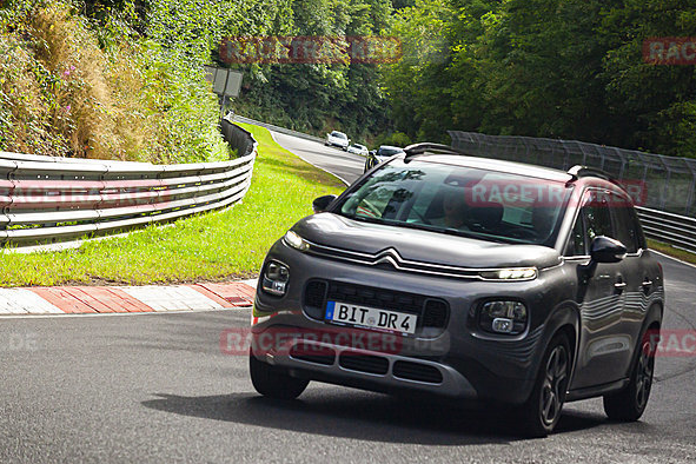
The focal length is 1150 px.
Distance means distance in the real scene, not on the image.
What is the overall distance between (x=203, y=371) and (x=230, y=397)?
3.71 feet

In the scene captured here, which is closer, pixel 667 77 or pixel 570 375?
pixel 570 375

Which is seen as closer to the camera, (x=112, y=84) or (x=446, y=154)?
(x=446, y=154)

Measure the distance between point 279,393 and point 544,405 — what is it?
1.70 m

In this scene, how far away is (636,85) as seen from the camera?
162ft

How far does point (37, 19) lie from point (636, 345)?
13.3 metres

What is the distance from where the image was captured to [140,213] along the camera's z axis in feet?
55.8

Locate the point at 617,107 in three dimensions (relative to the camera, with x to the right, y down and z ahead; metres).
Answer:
(12.83, -5.91, 54.96)

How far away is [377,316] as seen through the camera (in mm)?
6670

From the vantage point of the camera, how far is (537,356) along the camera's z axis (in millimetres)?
6743

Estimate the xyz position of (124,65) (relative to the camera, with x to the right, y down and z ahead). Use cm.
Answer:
(-432, -322, 2220)

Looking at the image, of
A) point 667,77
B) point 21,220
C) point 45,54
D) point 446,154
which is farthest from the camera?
point 667,77

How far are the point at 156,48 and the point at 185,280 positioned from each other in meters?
12.1

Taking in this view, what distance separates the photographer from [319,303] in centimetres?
683

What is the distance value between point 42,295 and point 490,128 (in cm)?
6701

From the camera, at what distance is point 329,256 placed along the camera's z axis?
6922 mm

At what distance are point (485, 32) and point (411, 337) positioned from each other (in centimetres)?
7088

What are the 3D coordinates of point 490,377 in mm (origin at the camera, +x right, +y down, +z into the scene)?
(815, 832, 6612)

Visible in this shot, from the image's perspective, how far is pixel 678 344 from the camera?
15.0 m

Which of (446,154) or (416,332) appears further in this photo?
(446,154)

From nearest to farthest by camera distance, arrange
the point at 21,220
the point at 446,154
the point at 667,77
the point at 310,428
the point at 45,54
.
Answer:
the point at 310,428
the point at 446,154
the point at 21,220
the point at 45,54
the point at 667,77

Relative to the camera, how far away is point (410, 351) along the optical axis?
662 centimetres

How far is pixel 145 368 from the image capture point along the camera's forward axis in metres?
8.33
